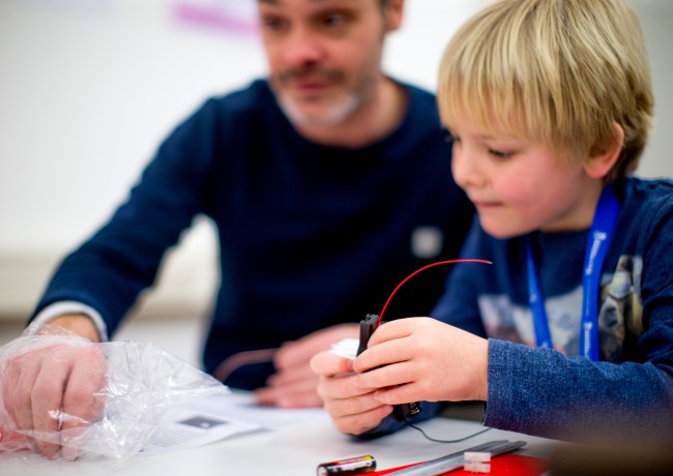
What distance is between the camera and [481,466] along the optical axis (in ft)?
2.10

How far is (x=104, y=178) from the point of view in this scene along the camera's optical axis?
198cm

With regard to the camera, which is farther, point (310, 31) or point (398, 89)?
point (398, 89)

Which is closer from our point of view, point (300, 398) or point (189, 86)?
point (300, 398)

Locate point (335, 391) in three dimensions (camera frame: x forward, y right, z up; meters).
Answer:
(0.75, 0.00, -0.17)

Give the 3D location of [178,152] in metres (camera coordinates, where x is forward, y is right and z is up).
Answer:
(1.34, -0.32, 0.17)

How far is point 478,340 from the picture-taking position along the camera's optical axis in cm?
67

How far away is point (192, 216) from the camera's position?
1.35 metres

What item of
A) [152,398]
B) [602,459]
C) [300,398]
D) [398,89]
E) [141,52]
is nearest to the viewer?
[602,459]

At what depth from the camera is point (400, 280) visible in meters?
1.22

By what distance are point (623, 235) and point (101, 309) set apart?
0.73 metres

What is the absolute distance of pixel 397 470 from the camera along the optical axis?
0.65 m

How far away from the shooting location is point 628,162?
2.81 feet

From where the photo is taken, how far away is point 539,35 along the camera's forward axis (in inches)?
31.1

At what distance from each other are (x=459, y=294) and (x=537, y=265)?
0.41 ft

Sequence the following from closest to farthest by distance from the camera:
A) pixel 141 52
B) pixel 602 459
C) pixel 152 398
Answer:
1. pixel 602 459
2. pixel 152 398
3. pixel 141 52

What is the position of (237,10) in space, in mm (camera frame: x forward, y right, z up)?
(2168, -321, 738)

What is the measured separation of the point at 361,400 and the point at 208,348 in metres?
0.74

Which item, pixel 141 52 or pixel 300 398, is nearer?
pixel 300 398

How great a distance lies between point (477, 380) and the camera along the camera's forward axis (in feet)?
2.16

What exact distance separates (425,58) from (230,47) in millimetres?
635

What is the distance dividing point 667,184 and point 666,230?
0.30ft

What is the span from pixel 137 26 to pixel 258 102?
0.82 metres
